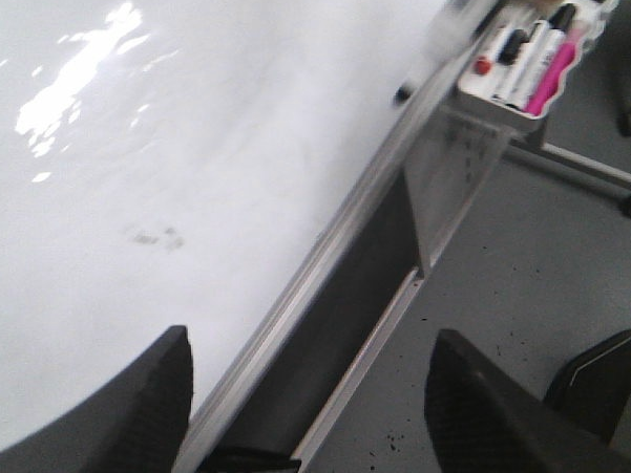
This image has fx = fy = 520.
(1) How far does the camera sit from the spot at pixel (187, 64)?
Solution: 25.7cm.
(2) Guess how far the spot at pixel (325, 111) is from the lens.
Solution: 30.3cm.
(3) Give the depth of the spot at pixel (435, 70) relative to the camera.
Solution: 15.5cm.
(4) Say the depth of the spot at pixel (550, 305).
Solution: 110.6cm.
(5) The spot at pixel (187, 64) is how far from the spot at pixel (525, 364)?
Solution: 101.0cm.
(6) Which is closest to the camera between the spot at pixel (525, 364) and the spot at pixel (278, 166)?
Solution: The spot at pixel (278, 166).
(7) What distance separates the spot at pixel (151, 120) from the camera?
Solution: 25.3cm.
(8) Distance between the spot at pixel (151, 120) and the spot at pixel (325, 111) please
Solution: 10.1cm.
